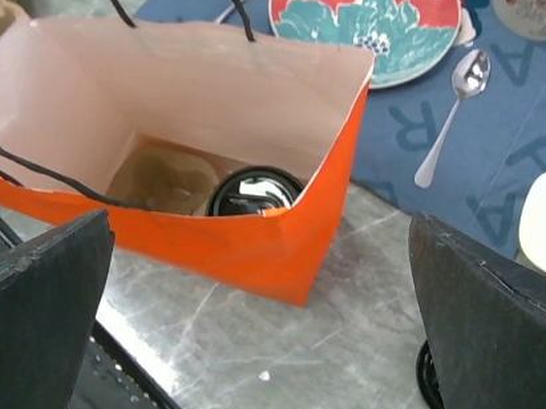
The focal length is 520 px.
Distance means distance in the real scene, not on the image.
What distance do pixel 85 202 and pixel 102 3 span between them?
44.3cm

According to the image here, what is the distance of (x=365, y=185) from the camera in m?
0.541

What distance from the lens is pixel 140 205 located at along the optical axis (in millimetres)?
533

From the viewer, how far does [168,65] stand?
0.352 metres

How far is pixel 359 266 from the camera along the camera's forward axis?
523 millimetres

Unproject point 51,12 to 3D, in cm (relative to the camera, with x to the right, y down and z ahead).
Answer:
(-27.9, -24.1, 63.7)

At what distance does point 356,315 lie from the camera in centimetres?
51.0

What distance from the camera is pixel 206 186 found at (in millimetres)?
517

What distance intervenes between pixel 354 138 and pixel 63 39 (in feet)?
0.640

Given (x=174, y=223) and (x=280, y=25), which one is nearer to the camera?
(x=174, y=223)

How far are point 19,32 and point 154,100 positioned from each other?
123mm

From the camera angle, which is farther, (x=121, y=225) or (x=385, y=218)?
(x=385, y=218)

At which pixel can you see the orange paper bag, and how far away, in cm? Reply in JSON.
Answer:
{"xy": [239, 250], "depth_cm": 32.4}

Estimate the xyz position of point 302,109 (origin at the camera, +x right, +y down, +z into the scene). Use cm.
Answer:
(2.1, -6.8, 36.8)

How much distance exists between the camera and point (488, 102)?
0.557 metres

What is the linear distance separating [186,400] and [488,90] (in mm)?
444

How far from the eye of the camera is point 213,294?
525 millimetres
